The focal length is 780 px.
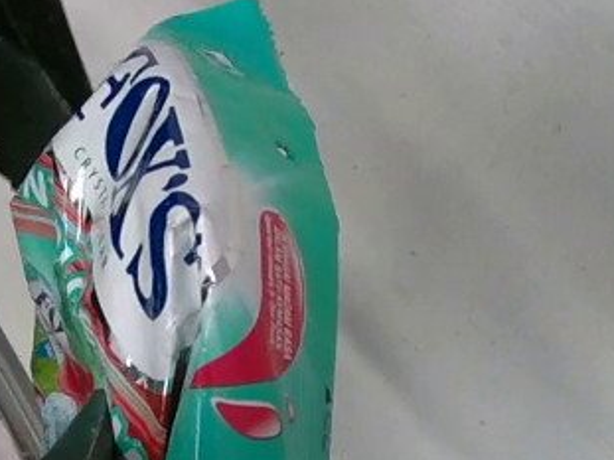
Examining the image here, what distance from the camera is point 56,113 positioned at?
7.37 inches

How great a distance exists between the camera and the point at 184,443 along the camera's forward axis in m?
0.10

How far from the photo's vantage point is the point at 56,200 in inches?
5.60

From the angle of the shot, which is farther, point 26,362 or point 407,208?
point 26,362

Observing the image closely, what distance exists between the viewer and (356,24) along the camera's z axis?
1.144 feet

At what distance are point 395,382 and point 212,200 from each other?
0.733 ft

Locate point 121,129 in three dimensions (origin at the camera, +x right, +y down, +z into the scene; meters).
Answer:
(-0.031, -0.017, 0.130)

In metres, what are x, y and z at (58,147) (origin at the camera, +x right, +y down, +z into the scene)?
(-0.047, -0.016, 0.143)

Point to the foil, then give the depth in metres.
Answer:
[224, 231], 0.109 metres

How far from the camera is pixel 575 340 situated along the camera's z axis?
28.3 cm

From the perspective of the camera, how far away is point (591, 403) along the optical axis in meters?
0.28

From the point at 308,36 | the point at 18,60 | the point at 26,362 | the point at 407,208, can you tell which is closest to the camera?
the point at 18,60

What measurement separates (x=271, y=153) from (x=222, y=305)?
32 millimetres

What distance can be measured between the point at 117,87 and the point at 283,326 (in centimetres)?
5.6

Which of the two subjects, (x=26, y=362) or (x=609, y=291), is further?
(x=26, y=362)

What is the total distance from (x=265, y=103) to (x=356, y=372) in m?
0.21

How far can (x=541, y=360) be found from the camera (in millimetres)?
288

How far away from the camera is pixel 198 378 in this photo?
0.10 m
